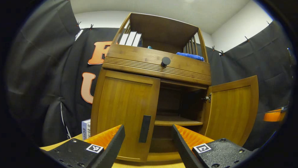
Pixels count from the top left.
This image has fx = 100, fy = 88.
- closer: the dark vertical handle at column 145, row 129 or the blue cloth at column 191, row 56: dark vertical handle
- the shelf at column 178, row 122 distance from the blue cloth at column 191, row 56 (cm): 41.8
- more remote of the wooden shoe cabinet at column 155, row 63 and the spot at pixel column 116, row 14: spot at pixel column 116, row 14
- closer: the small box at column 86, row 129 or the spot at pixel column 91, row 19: small box at column 86, row 129
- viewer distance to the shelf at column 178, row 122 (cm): 45.1
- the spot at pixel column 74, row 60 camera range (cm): 76.4
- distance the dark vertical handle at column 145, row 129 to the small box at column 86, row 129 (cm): 37.8
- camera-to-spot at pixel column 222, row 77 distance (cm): 92.3
